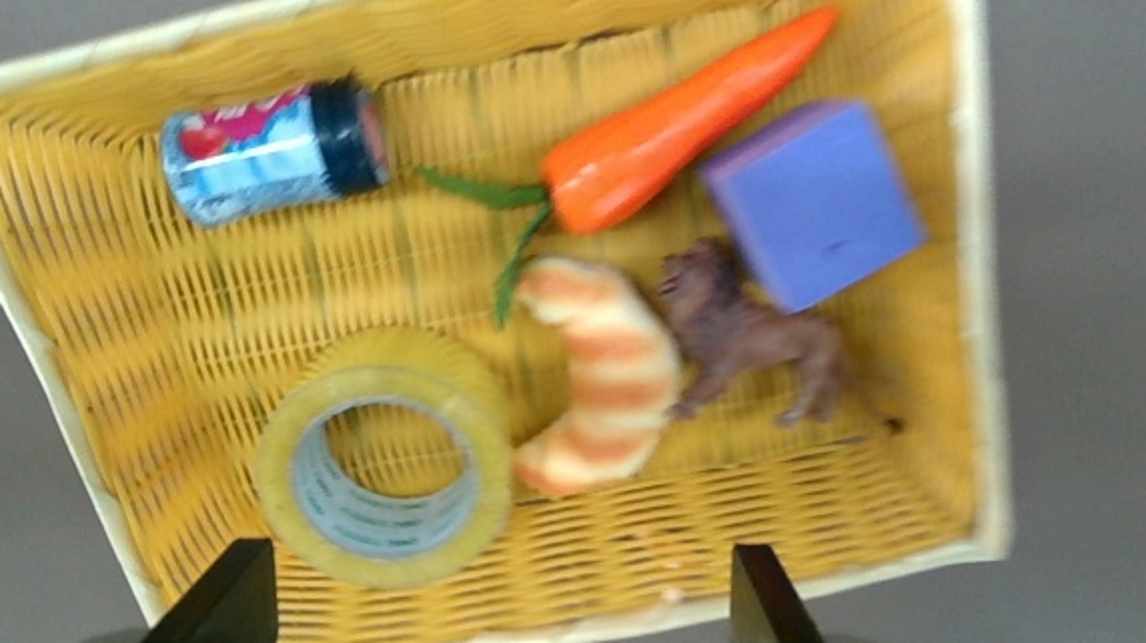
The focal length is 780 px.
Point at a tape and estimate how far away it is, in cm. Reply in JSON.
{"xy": [367, 537], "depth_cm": 35.7}
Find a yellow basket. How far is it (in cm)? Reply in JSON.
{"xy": [167, 331], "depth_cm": 36.4}
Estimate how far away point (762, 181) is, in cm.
29.9
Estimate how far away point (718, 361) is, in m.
0.342
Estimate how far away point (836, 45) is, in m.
0.332
